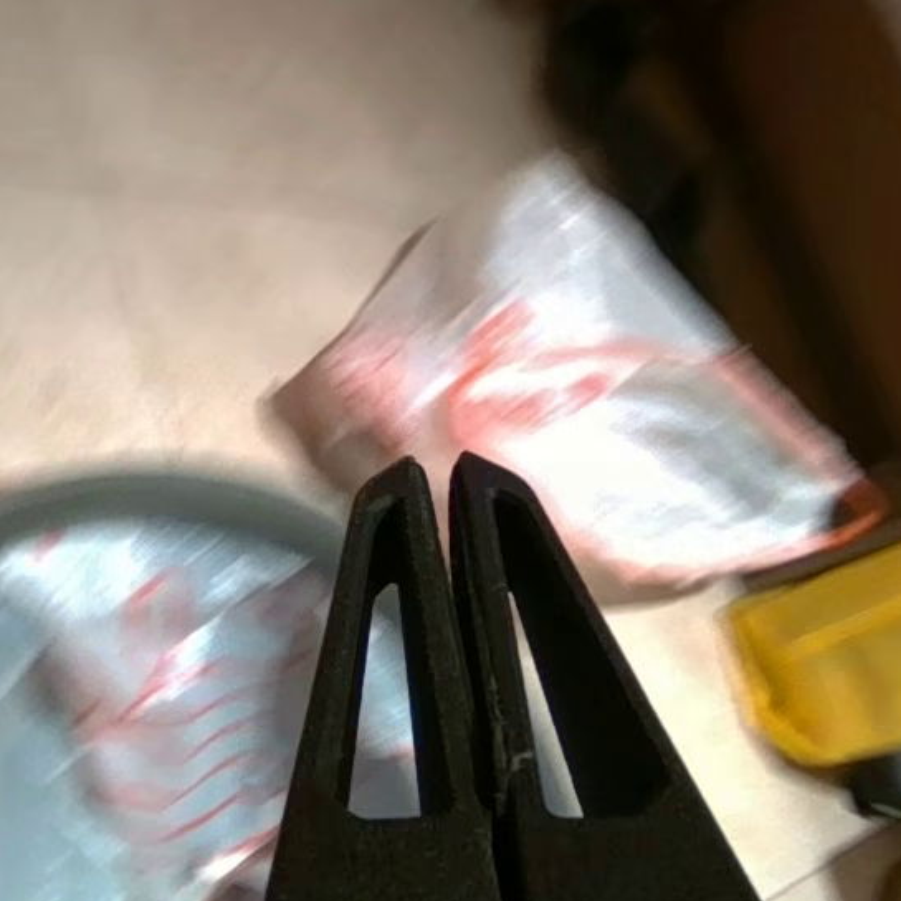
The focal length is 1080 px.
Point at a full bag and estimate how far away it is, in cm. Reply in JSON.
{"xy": [592, 377], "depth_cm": 71.3}
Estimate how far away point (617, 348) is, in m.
0.734
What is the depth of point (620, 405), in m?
0.751
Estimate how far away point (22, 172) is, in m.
0.730
